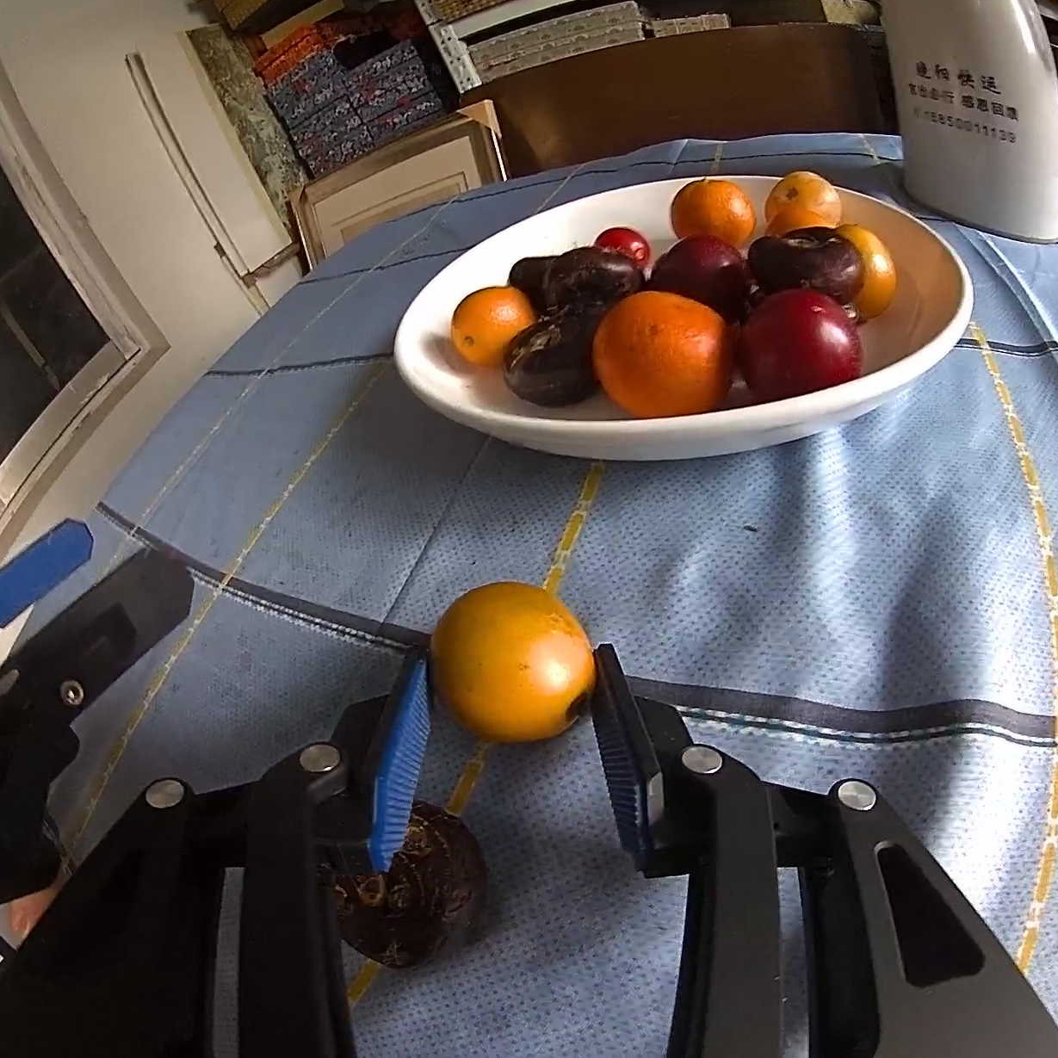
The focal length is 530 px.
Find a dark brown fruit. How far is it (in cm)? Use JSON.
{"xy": [402, 916], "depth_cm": 8.6}
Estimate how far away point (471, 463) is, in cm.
20.6
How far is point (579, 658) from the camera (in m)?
0.109
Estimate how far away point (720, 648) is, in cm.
12.4
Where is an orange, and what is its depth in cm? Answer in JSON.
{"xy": [511, 663], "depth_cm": 10.3}
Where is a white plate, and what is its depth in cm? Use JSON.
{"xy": [932, 302], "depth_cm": 14.0}
